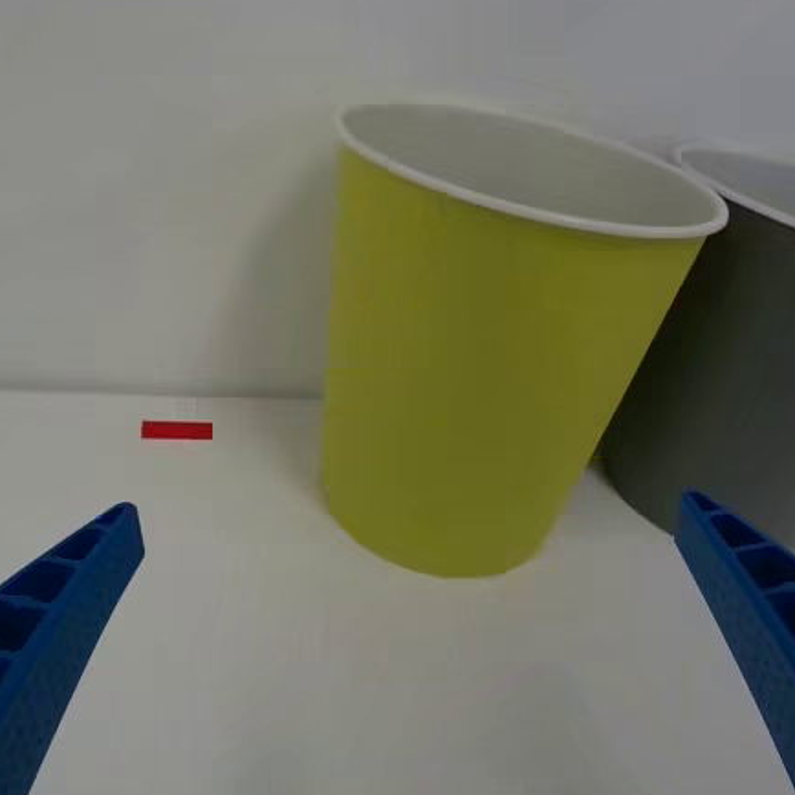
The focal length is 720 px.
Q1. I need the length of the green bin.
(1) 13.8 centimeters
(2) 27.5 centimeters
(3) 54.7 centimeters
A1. 2

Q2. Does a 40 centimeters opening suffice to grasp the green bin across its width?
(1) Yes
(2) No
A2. 1

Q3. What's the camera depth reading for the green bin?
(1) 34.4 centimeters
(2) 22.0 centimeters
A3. 1

